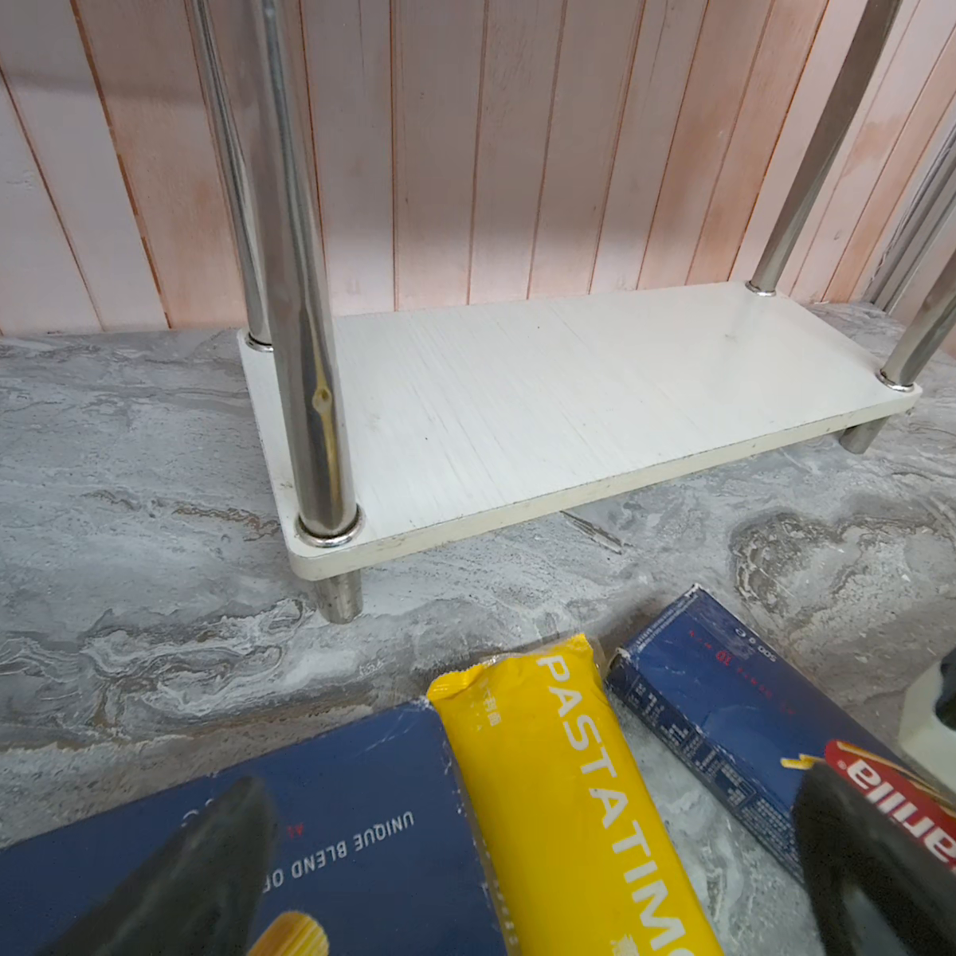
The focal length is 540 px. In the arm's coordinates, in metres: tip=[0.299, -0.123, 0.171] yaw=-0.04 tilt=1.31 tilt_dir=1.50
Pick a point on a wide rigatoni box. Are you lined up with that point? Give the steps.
Wide rigatoni box: at (345, 827)
Spot straight below the gripper: (487, 928)
Gap right in the picture ≈ -0.045 m
Gap up in the picture ≈ 0.022 m
Picture right, in the arm's axes = (cos(yaw), sin(yaw)) = (cos(-0.04), sin(-0.04)) = (0.999, -0.040)
Picture up, in the arm's axes = (-sin(yaw), cos(yaw)) = (0.040, 0.999)
Move = gap right × picture right + gap up × picture up = -0.045 × (0.999, -0.040) + 0.022 × (0.040, 0.999) = (-0.044, 0.024) m
Target = tip + move = (0.299, -0.123) + (-0.044, 0.024) = (0.255, -0.099) m
Length of the move = √((-0.044)² + 0.024²) = 0.050 m
Lined up (within 0.02 m)? 0.050 ≥ 0.02, so no
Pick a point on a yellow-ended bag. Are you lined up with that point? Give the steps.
Yellow-ended bag: at (577, 787)
Spot straight below the gripper: (487, 928)
Gap right in the picture ≈ 0.038 m
Gap up in the picture ≈ 0.055 m
Picture right, in the arm's axes = (cos(yaw), sin(yaw)) = (cos(-0.04), sin(-0.04)) = (0.999, -0.040)
Picture up, in the arm's axes = (-sin(yaw), cos(yaw)) = (0.040, 0.999)
Move = gap right × picture right + gap up × picture up = 0.038 × (0.999, -0.040) + 0.055 × (0.040, 0.999) = (0.040, 0.053) m
Target = tip + move = (0.299, -0.123) + (0.040, 0.053) = (0.339, -0.070) m
Length of the move = √(0.040² + 0.053²) = 0.066 m
Lined up (within 0.02 m)? 0.066 ≥ 0.02, so no
